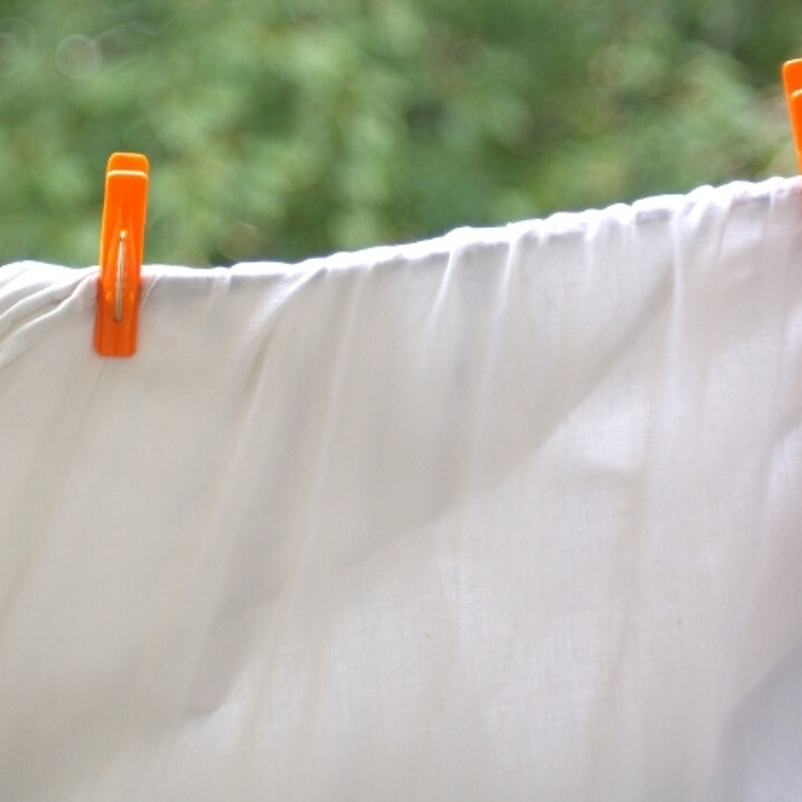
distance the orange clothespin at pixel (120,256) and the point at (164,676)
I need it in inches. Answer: About 6.3 inches.
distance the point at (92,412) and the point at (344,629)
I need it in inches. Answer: About 4.9 inches.
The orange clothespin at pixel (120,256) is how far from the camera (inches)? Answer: I'd say 32.2 inches.
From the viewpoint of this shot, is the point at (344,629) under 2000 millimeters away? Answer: yes
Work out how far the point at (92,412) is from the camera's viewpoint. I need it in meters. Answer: Roughly 0.833 meters.
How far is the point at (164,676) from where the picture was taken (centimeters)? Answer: It's about 83.7 centimeters away.
